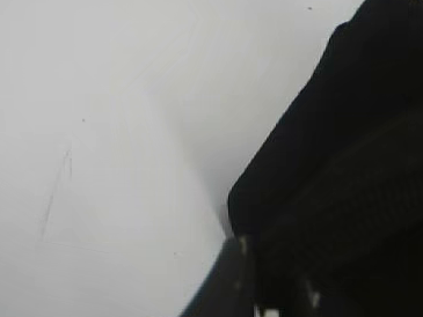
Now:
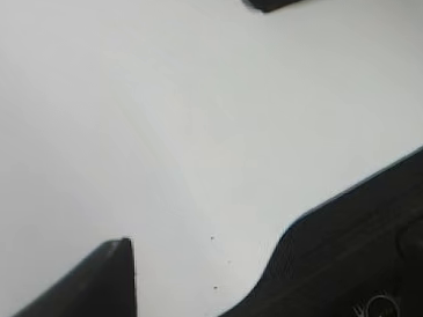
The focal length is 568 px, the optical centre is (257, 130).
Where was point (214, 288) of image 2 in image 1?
out of view
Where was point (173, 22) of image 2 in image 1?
out of view
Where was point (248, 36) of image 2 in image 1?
out of view
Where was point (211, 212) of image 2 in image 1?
out of view
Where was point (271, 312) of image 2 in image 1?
out of view
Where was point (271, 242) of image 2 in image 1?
out of view
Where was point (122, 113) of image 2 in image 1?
out of view
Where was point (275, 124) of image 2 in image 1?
out of view
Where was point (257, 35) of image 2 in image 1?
out of view
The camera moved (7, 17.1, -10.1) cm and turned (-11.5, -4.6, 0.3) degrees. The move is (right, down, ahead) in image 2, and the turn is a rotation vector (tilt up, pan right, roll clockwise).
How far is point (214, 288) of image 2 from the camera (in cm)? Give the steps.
Same point in image 1: out of view, so can't triangulate
Estimated depth ~ 27.4 cm
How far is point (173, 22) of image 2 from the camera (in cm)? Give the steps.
Same point in image 1: out of view, so can't triangulate
Estimated depth ~ 32.3 cm
